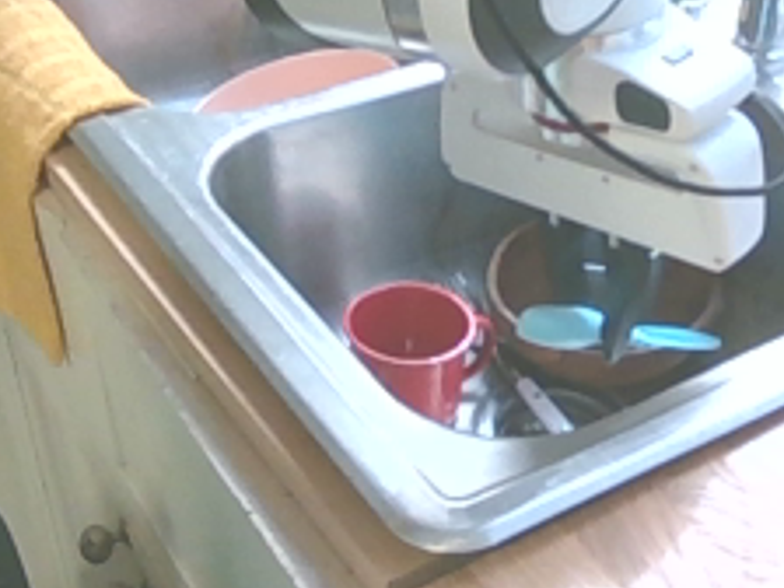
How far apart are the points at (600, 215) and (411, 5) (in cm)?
20.1
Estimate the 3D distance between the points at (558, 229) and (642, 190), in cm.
8.2
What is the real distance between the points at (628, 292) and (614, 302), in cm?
1.0
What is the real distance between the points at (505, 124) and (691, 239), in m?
0.129
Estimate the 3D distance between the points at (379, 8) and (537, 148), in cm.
17.7
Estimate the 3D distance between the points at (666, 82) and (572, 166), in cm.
9.3
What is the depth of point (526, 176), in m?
0.769
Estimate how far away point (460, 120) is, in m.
0.784
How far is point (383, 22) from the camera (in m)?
0.603
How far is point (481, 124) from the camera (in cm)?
77.8
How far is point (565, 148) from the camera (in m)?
0.741
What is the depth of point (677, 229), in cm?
71.0
